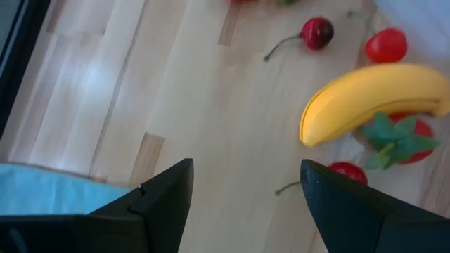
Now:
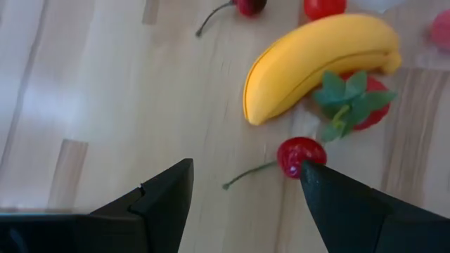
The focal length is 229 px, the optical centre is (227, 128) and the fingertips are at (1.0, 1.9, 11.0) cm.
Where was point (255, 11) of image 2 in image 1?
[320, 47]
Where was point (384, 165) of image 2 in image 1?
[421, 194]
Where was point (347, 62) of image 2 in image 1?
[399, 106]
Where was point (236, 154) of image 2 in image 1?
[287, 167]
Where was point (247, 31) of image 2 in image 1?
[310, 62]
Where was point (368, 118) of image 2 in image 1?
[412, 157]
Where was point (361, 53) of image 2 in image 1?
[414, 100]
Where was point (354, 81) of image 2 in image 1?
[403, 124]
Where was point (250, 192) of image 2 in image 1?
[296, 200]
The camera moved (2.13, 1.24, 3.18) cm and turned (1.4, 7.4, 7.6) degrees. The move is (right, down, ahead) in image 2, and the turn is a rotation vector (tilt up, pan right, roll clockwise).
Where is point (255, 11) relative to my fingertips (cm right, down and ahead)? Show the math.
In image 1: (320, 47)
Lens distortion: small
Without the rotation = (320, 47) rotated by (-1.4, -7.4, -7.6) degrees = (276, 47)
Disparity in y = 47 - 11 = 36 px
Pixels from centre = 47 - 128 = -81 px
Depth = (focal length * move down - pixels from centre * move ahead) / disparity = (229 * 1.24 - (-81) * 3.18) / 36 = (283.96 - (-257.58)) / 36 = 541.54 / 36 = 15.0 cm
Right of the camera = (x - centre x) * depth / focal length = (255 - 227) * 15.0 / 229 = 1.8 cm
Down from the camera = (y - centre y) * depth / focal length = (11 - 128) * 15.0 / 229 = -7.7 cm
Offset = (right, down, depth) - fingertips = (1.8, -7.7, 15.0) - (1.0, 1.9, 11.0) = (0.8, -9.6, 4.0) cm
Between the fingers? no
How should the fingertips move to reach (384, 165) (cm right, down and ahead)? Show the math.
In image 1: (421, 194)
Lens distortion: small
Without the rotation = (421, 194) rotated by (-1.4, -7.4, -7.6) degrees = (382, 171)
Disparity in y = 171 - 165 = 6 px, too small to triangulate
Depth by eye ~ 13.4 cm
Right of the camera = (x - centre x) * depth / focal length = (384 - 227) * 13.4 / 229 = 9.2 cm
Down from the camera = (y - centre y) * depth / focal length = (165 - 128) * 13.4 / 229 = 2.2 cm
Offset = (right, down, depth) - fingertips = (9.2, 2.2, 13.4) - (1.0, 1.9, 11.0) = (8.2, 0.3, 2.4) cm
Between the fingers? no
